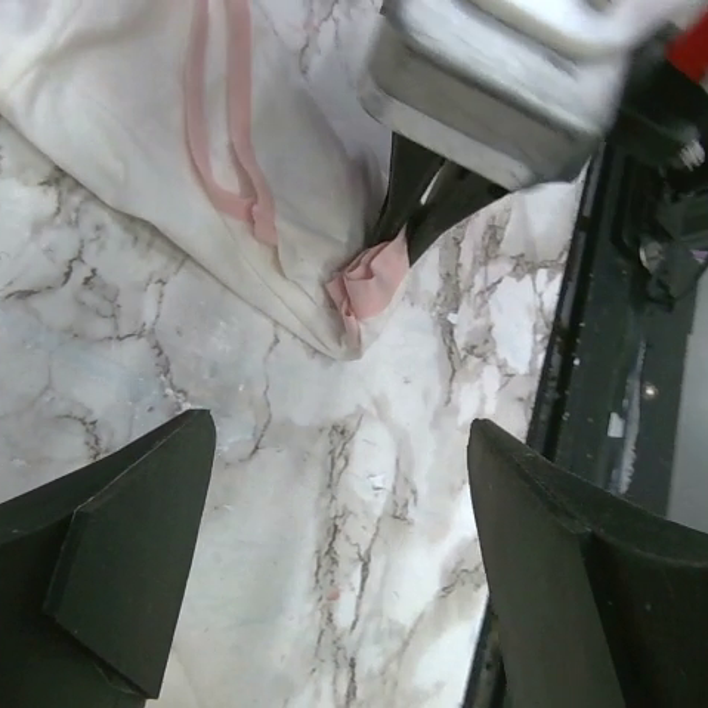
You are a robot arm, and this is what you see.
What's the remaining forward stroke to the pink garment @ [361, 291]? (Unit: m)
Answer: roughly 0.085 m
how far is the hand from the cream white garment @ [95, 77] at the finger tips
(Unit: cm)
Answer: roughly 15.8 cm
